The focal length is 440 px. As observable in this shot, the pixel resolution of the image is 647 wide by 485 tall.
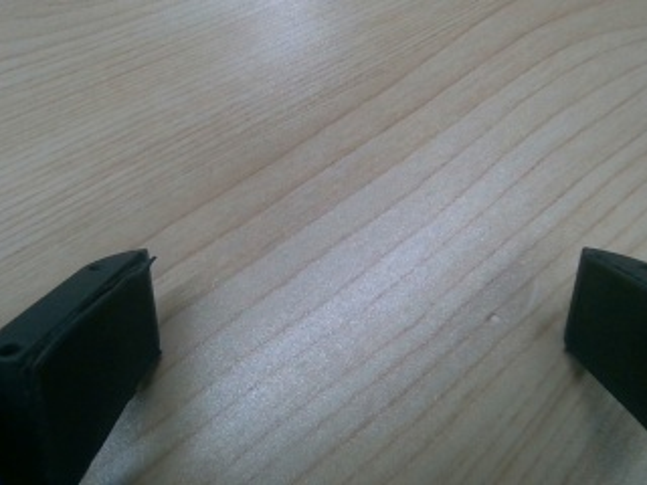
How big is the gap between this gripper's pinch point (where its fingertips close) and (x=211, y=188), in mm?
43

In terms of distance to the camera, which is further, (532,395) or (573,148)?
(573,148)

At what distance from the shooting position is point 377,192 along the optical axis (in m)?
0.12

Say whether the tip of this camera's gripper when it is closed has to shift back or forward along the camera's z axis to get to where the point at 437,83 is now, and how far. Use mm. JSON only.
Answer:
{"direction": "forward", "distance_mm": 19}

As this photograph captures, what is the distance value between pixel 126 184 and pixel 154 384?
5.4cm

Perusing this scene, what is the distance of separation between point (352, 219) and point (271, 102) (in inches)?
1.79

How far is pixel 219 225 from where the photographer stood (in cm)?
11.0

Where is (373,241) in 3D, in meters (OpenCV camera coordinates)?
(0.012, 0.000, 0.109)

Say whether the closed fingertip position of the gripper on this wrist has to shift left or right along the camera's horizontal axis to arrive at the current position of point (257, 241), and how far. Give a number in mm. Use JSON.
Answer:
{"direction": "left", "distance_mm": 24}

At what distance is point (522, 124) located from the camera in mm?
126

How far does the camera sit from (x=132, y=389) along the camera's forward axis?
7.6 cm

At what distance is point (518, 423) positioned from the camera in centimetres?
9.1

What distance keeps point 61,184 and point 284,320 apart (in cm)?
7.1

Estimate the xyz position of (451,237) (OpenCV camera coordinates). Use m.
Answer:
(0.032, -0.001, 0.110)

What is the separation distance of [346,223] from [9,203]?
0.289 ft

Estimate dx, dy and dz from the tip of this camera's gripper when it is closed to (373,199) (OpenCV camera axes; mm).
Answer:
(5, -19, 1)

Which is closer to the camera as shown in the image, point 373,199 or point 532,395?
point 532,395

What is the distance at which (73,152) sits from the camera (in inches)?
4.72

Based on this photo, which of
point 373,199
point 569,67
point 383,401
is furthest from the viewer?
point 569,67

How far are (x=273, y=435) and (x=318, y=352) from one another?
0.75 inches

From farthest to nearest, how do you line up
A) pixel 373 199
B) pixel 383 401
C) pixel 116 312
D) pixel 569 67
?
1. pixel 569 67
2. pixel 373 199
3. pixel 383 401
4. pixel 116 312

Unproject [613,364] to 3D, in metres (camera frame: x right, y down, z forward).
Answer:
(0.051, 0.021, 0.077)

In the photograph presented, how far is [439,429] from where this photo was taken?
90mm

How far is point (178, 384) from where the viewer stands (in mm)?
93

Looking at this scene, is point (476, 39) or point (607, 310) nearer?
point (607, 310)

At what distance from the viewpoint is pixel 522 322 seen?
0.10 metres

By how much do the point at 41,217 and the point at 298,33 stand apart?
94 mm
